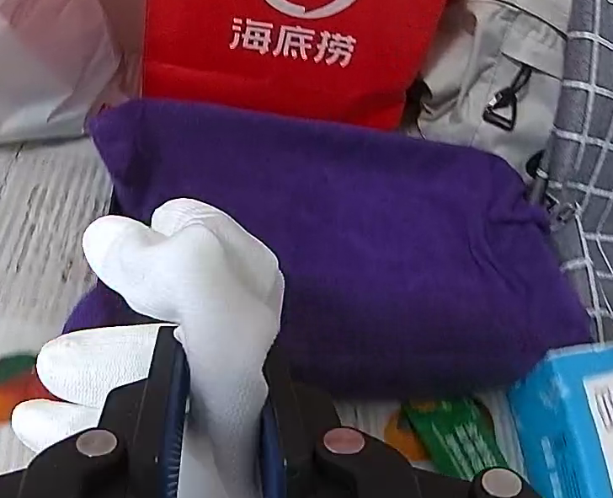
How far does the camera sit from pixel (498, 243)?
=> 41.0 centimetres
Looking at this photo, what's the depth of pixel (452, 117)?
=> 46.2 centimetres
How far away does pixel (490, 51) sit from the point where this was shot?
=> 41.8 centimetres
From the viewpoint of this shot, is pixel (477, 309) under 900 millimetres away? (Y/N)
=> Y
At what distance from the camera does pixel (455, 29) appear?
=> 42.9 centimetres
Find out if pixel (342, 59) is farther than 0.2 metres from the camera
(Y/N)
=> Y
